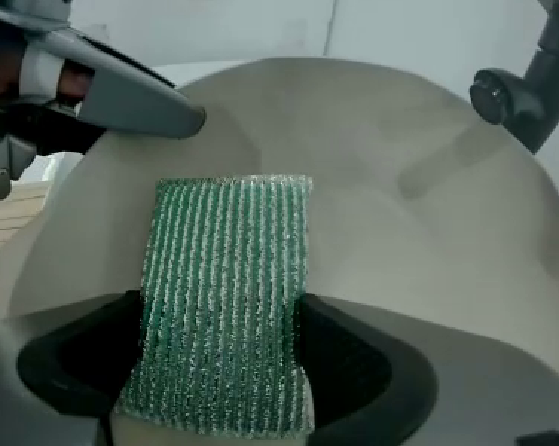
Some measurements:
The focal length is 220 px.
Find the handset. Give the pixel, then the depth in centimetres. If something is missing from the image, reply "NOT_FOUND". NOT_FOUND
Do you have the scrubber in sight? Reply YES or NO. YES.
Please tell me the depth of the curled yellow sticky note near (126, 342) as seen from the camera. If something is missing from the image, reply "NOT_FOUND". NOT_FOUND
